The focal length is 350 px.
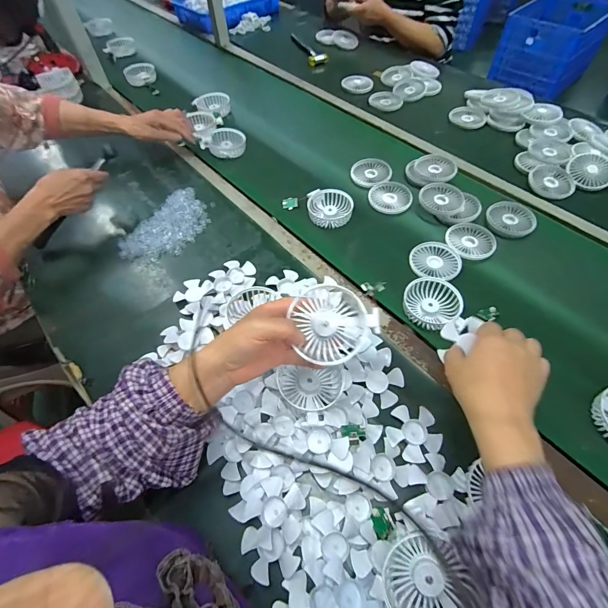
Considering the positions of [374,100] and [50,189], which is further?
[374,100]

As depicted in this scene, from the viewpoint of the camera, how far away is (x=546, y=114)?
863mm

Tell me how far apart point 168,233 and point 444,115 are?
77.2 centimetres

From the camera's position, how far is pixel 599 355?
0.517m

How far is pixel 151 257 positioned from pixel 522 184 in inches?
31.13

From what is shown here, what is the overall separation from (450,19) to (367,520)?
4.917ft

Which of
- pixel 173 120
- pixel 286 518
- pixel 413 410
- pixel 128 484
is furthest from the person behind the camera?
pixel 173 120

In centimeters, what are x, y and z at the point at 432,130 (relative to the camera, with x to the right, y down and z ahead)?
(33.0, -44.7, 89.0)

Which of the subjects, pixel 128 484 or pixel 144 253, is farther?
pixel 144 253

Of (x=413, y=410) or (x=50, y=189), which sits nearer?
(x=413, y=410)

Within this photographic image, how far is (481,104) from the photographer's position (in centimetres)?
92.5

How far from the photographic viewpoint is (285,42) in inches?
52.98

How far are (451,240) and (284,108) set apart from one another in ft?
2.265

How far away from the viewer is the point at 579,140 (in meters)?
0.808

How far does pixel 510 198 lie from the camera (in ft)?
2.370

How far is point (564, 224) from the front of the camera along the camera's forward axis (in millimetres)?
682

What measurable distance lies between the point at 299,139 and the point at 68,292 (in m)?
0.719

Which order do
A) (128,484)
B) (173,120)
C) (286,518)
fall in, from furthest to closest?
(173,120)
(286,518)
(128,484)

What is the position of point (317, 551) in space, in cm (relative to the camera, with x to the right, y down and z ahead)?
(1.5, 27.9, 38.9)

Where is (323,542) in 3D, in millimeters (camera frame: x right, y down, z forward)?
(22, 273, 396)

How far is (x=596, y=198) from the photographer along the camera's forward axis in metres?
0.712

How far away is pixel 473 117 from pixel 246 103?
0.658m

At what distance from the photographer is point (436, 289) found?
585 mm
